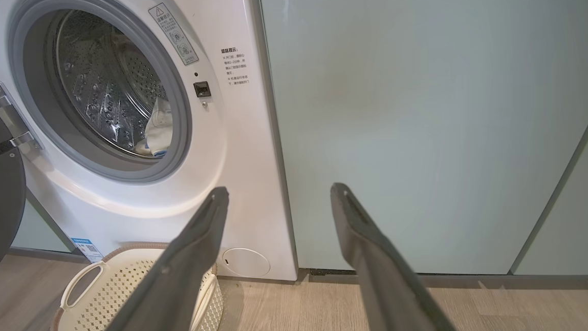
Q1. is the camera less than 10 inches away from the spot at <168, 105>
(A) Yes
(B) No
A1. B

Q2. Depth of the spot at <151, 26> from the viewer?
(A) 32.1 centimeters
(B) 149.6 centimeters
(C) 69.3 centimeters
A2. A

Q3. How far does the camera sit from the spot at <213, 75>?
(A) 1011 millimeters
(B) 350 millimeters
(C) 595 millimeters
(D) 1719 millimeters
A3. B

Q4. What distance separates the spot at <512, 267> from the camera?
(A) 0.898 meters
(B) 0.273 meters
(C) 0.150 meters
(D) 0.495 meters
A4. D

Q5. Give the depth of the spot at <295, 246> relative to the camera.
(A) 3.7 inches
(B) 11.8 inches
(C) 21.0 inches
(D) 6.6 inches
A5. C

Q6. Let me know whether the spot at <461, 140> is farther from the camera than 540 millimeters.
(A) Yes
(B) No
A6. B

